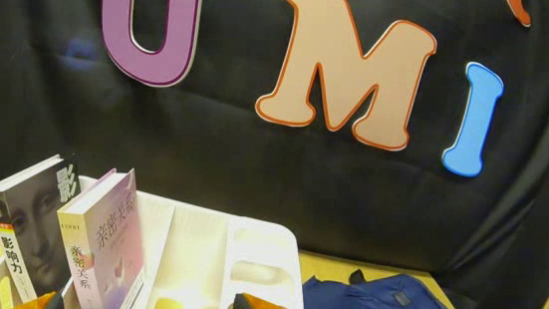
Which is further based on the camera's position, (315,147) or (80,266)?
(315,147)

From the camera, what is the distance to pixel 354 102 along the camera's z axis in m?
0.589

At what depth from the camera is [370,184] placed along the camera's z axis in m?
0.676

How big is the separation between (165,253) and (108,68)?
0.406m

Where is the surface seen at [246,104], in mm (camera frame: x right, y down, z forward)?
(-48, -103, 577)

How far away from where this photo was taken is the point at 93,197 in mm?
275

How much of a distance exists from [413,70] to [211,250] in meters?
0.527

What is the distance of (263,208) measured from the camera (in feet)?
2.249

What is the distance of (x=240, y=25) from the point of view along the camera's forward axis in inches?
20.11

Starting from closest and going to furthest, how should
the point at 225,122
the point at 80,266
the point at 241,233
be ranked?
the point at 80,266
the point at 241,233
the point at 225,122

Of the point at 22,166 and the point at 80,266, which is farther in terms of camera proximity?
the point at 22,166

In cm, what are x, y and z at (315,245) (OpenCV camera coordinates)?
(10.8, 23.7, 73.2)

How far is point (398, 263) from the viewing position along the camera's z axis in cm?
79.0

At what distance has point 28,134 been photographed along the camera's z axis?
20.87 inches

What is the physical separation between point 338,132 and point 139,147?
1.305 feet

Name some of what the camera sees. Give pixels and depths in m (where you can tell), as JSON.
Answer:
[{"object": "bookshelf", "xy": [211, 279]}, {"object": "pink cover", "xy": [109, 254], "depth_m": 0.294}]

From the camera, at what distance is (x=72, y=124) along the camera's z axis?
55.9 centimetres

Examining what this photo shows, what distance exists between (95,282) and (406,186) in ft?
2.105
